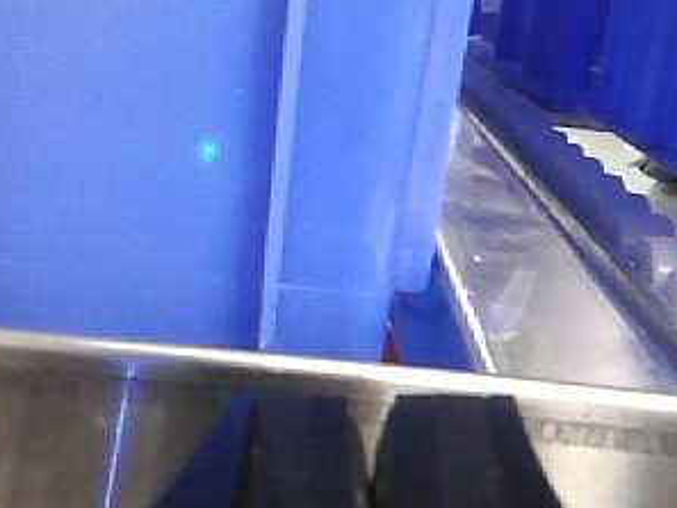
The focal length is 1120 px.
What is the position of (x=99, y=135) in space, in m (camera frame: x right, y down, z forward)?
(-0.046, -0.023, 0.214)

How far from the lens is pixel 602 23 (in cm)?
57.9

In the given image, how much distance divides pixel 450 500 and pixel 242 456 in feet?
0.062

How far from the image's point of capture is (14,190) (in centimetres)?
21.7

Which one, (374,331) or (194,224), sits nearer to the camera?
(194,224)

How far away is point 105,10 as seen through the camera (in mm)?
206

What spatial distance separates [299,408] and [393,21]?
0.425 ft

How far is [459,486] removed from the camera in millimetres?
95

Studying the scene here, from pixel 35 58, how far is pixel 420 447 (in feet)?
0.448

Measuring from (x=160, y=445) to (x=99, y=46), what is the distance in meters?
0.077

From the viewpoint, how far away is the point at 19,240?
0.722 feet

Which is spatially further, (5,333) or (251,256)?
(251,256)

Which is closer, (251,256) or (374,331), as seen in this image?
(251,256)

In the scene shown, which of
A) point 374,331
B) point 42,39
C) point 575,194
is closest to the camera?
point 42,39

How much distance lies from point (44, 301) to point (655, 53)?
0.358 metres

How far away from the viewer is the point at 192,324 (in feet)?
0.744

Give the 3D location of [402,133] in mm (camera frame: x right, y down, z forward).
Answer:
(13, -25, 235)

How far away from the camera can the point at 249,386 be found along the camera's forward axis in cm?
17.9

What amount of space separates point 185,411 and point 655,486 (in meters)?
0.082

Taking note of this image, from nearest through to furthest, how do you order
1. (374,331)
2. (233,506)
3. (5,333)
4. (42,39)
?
(233,506) < (5,333) < (42,39) < (374,331)

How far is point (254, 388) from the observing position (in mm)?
179

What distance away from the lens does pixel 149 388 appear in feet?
0.655

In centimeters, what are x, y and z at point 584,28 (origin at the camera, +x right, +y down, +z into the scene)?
(13.2, -12.1, 59.8)
